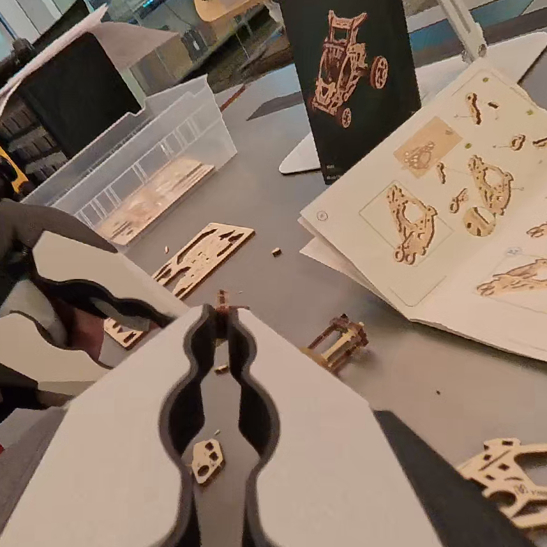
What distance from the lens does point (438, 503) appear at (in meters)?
0.07

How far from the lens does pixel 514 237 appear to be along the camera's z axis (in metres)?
0.31

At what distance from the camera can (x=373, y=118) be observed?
425 mm

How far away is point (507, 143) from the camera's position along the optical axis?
1.140 feet

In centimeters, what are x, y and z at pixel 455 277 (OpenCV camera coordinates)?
(10.1, 0.7, 30.7)

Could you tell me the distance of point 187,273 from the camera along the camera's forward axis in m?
0.50

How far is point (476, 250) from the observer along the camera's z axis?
318 millimetres

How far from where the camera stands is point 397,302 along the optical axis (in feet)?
0.98

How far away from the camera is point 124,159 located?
0.64 m

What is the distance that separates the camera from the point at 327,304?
35.6 cm

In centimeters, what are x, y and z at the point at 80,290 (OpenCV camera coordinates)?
(-9.8, 1.1, 25.3)
